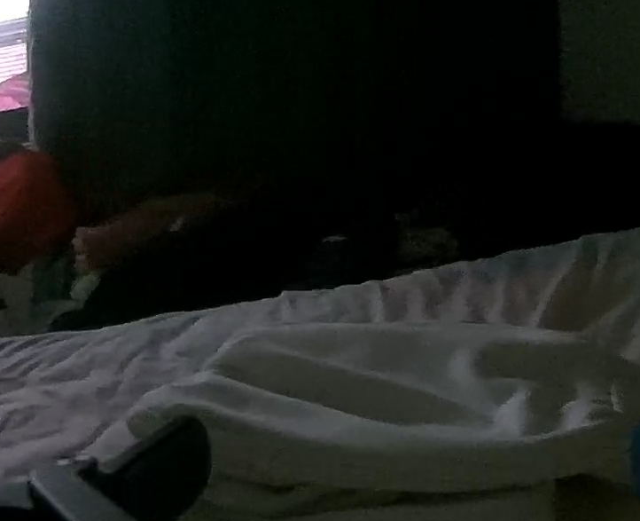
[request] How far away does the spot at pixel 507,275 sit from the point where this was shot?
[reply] 0.82 meters
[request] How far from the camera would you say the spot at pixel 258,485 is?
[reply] 0.41 meters
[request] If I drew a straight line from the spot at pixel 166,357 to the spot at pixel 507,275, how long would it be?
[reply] 0.43 meters
